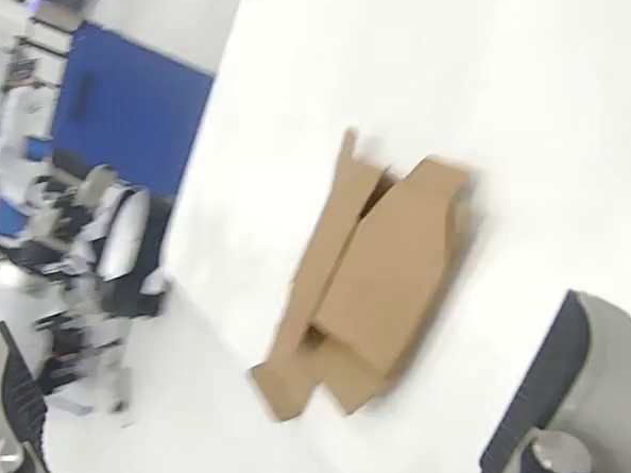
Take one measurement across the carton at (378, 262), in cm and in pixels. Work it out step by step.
True span: about 16.9 cm
Endpoints: (327, 393), (419, 162)
Span in the image = sqrt((419 - 327)^2 + (393 - 162)^2) = 249 px
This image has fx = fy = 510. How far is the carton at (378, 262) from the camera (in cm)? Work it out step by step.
Depth = focal length * true span / span in the image = 510 * 16.9 / 249 = 34.6 cm
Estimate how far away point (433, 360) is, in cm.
30.6
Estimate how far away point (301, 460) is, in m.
1.515
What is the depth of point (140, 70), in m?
1.544
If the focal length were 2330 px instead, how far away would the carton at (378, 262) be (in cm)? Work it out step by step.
Depth = focal length * true span / span in the image = 2330 * 16.9 / 249 = 158.1 cm
